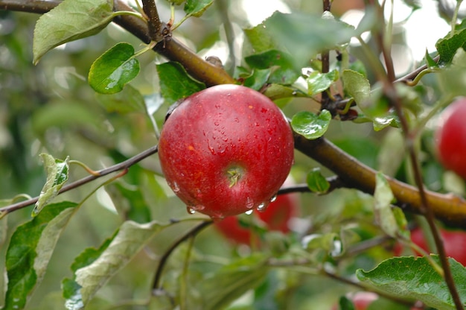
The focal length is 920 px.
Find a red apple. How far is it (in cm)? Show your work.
Position in the image: (225, 150)
Edges: (167, 179), (286, 121)
Span in pixels = √((286 − 167)² + (179 − 121)²) = 132 px
Physical span ≈ 7.4 cm
Depth = focal length × physical span / span in pixels = 920 × 7.4 / 132 = 51.6 cm
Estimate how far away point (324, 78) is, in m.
0.534
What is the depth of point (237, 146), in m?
0.504
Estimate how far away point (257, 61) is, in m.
0.583
